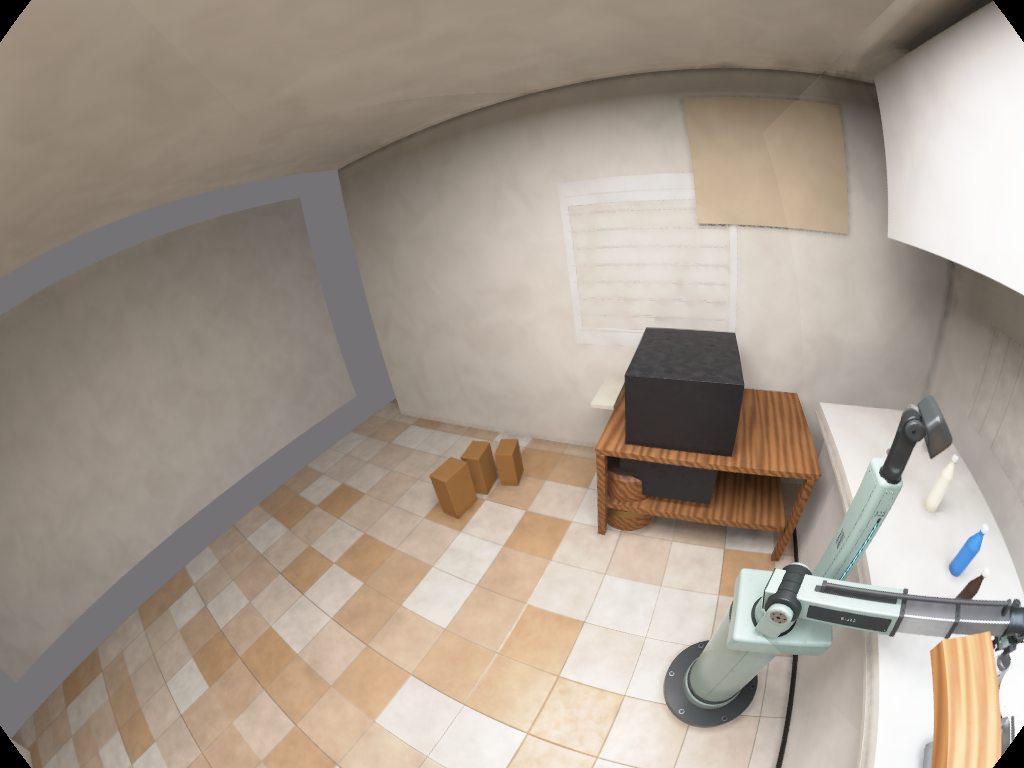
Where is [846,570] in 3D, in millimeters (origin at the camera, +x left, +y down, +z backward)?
(-953, 531, -652)

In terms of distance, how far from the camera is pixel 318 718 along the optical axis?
1.210m

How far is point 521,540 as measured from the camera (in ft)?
7.631

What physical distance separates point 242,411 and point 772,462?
4.722 metres

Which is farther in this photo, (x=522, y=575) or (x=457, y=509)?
(x=457, y=509)

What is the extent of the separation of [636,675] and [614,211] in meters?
2.649

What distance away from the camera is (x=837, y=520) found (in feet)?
3.939

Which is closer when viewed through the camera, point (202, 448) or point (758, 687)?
point (758, 687)

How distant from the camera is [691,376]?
1.623 metres

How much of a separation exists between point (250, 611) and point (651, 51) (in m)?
4.265

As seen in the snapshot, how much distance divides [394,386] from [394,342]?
578mm

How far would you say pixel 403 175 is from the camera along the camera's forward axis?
2.698 metres

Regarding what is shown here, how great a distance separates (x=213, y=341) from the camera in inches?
118.65

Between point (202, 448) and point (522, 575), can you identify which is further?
point (202, 448)

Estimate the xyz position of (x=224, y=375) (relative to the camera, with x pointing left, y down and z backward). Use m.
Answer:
(3.102, -0.092, -3.166)

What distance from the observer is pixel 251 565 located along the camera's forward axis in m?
2.238

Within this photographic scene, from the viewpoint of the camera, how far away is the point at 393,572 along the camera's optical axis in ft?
7.169

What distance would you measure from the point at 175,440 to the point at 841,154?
584.6 cm

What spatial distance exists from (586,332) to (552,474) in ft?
3.751

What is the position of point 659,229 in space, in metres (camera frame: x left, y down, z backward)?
(-0.923, -0.967, -2.059)

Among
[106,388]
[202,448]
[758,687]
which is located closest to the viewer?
[758,687]

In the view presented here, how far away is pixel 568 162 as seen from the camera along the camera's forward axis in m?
2.107

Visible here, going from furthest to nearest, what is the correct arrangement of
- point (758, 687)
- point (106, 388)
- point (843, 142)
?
point (106, 388) → point (843, 142) → point (758, 687)
